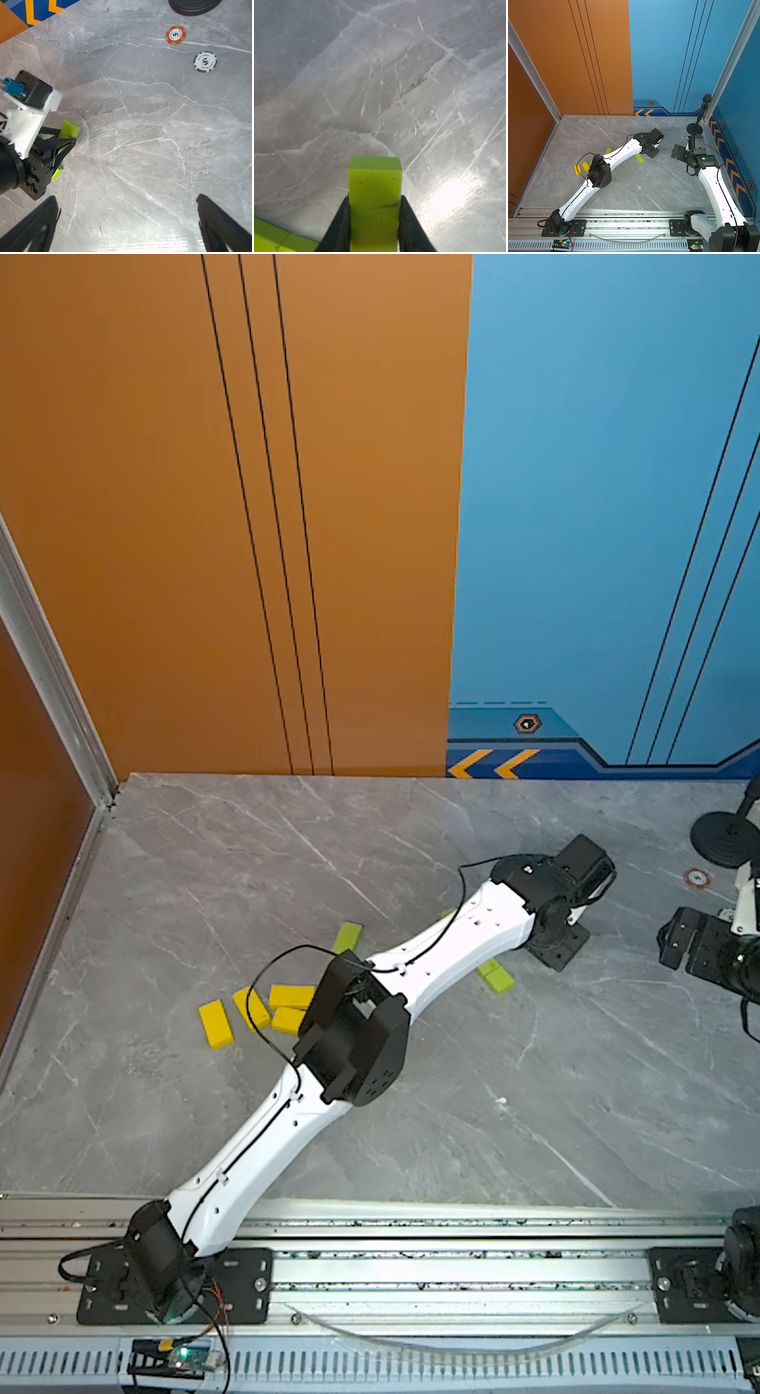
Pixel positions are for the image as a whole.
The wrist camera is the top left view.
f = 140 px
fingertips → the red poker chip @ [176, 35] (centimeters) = 31.8
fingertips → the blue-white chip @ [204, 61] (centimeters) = 27.9
